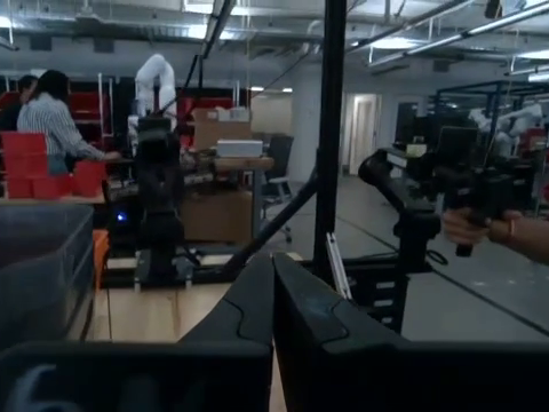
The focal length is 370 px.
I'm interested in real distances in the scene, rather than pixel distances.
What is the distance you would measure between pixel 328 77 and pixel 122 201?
51.5 cm

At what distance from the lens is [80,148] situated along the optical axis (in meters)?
2.475

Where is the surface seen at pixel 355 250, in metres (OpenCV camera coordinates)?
(0.777, 0.432, 3.697)

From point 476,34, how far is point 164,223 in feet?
19.462

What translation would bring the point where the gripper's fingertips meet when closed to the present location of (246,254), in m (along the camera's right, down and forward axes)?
(-0.068, 0.094, 0.759)

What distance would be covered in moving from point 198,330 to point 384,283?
945 millimetres

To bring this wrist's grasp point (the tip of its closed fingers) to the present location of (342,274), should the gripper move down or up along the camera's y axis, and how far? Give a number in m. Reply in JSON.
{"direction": "down", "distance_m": 0.131}

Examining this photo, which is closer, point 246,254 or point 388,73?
point 246,254

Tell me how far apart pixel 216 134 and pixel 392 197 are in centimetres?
224.0

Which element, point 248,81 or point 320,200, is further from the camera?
point 248,81

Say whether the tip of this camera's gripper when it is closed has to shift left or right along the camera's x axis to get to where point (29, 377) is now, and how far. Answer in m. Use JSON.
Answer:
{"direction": "left", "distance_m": 0.023}

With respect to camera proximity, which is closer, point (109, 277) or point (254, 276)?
point (254, 276)

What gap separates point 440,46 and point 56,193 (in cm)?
534.5

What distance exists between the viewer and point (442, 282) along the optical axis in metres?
3.239

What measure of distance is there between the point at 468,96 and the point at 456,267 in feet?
10.522

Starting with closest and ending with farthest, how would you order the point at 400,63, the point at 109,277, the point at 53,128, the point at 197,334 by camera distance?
1. the point at 197,334
2. the point at 109,277
3. the point at 53,128
4. the point at 400,63

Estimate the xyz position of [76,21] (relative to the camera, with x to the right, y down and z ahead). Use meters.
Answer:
(-2.580, -2.405, 4.589)

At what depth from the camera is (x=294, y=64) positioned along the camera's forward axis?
5.227 m

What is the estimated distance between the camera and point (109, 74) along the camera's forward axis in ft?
15.924

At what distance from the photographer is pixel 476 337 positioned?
2371mm

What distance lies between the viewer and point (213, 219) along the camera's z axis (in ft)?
8.777

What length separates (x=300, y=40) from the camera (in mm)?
5299

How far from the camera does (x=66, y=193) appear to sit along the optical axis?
2264 mm

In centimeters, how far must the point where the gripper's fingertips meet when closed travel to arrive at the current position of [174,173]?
51.8

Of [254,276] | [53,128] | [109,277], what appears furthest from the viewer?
[53,128]

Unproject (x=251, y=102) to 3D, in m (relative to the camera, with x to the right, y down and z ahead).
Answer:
(-0.324, -1.387, 4.976)

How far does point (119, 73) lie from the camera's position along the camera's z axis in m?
4.868
